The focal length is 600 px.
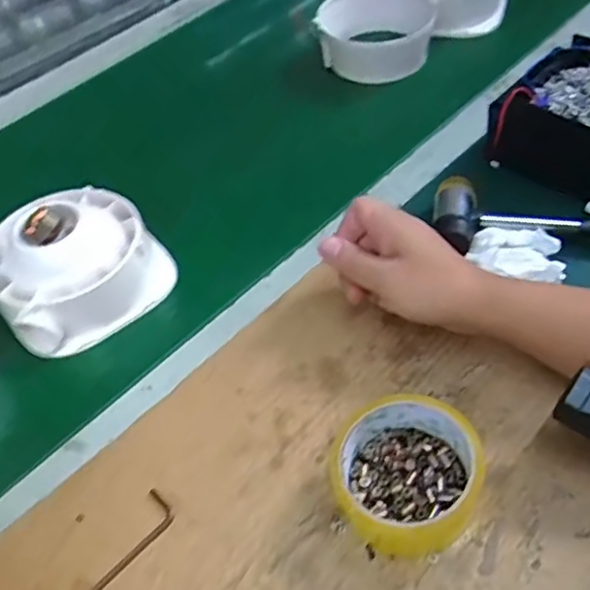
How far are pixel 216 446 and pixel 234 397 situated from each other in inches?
1.55

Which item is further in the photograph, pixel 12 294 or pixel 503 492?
pixel 12 294

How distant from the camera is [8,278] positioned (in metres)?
0.514

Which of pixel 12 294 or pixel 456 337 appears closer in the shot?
pixel 456 337

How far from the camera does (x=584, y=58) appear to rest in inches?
22.00

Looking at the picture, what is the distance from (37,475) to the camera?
1.415 feet

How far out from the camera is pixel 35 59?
0.811 meters

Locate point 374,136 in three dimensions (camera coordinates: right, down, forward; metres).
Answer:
(0.102, -0.198, 0.778)

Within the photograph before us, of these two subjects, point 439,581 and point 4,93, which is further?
point 4,93

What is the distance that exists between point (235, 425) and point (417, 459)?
132 mm

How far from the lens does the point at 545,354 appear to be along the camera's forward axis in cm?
38.9

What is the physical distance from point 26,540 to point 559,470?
0.346m

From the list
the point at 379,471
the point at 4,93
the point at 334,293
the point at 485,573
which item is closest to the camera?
the point at 485,573

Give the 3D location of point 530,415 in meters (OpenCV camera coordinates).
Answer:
(0.162, 0.083, 0.392)

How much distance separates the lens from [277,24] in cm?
103.0

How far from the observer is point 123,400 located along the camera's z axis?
47.2 cm

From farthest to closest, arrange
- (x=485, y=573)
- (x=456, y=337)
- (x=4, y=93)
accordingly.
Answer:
(x=4, y=93), (x=456, y=337), (x=485, y=573)

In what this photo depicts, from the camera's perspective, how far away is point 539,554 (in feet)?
1.096

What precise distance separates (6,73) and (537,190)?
24.70 inches

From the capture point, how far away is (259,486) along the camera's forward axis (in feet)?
1.293

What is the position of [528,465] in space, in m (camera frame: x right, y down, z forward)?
(0.153, 0.111, 0.369)

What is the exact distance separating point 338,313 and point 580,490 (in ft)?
0.720

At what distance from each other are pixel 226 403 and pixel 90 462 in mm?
99
